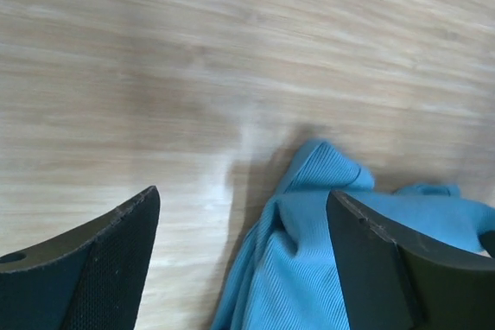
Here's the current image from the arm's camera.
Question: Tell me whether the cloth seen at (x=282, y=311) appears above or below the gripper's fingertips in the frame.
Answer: below

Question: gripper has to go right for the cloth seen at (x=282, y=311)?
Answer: yes

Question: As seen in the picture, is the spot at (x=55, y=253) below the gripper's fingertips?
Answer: yes

